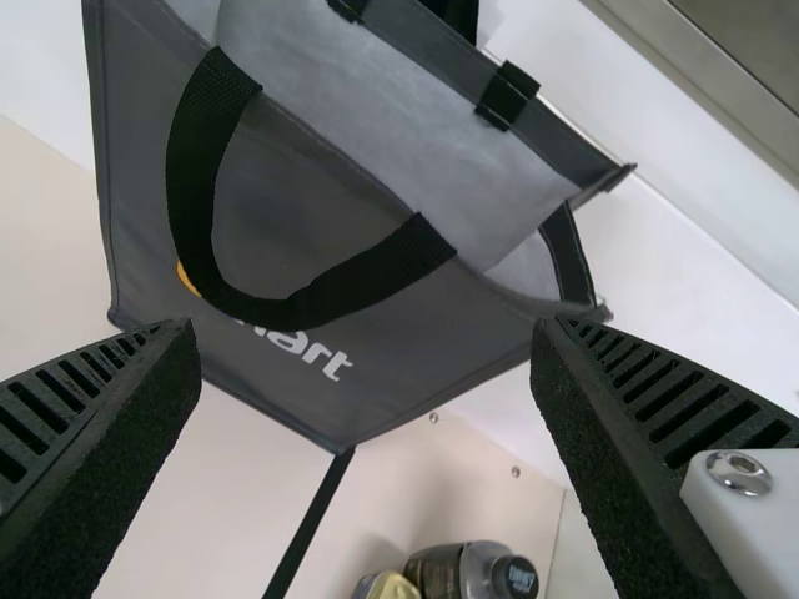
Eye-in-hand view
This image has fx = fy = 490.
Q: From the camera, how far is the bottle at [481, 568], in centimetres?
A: 44
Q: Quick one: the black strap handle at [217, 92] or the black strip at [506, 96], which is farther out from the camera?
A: black strip
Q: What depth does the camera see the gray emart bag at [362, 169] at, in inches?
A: 9
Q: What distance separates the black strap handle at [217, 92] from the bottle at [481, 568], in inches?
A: 17
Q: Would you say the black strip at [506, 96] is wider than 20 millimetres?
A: Yes
